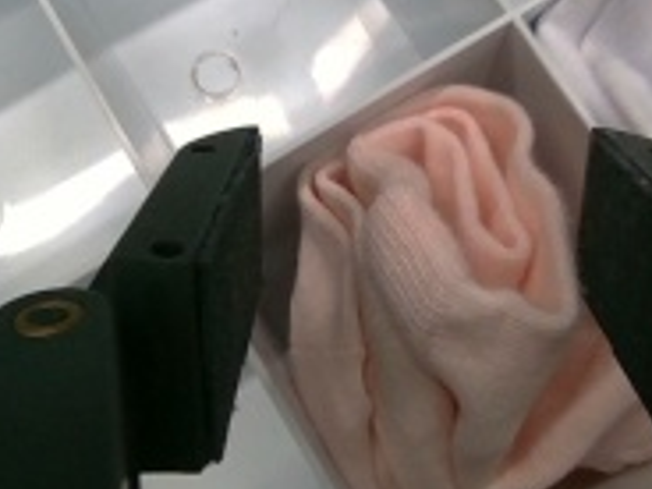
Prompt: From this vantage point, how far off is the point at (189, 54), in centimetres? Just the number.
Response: 17.7

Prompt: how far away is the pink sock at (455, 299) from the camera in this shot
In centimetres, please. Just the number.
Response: 9.8

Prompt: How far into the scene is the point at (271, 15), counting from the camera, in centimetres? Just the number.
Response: 17.8

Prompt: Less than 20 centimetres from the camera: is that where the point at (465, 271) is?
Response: Yes.

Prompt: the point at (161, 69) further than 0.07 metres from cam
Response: Yes.

